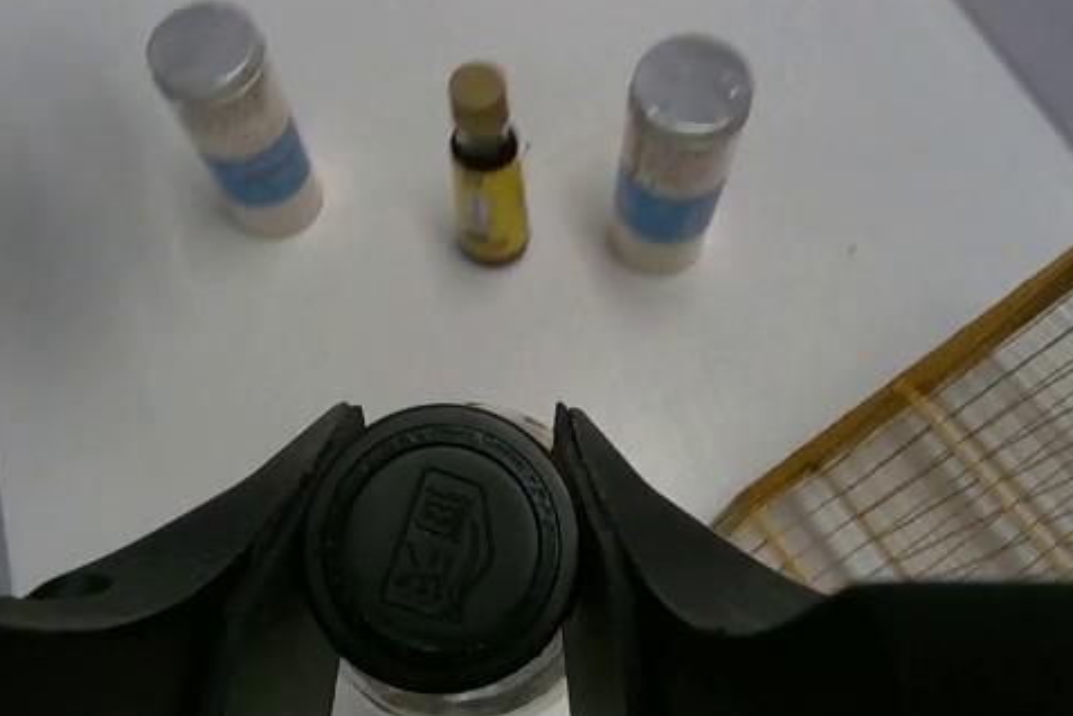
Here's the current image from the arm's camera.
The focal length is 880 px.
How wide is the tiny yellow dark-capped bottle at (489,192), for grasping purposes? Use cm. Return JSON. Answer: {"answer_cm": 3.4}
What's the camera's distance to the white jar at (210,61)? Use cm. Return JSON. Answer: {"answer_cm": 44.3}
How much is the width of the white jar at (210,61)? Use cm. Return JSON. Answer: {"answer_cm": 5.5}
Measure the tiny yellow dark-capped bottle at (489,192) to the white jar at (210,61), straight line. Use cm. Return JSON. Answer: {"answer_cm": 15.7}
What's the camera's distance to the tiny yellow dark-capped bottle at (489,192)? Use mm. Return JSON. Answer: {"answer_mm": 477}
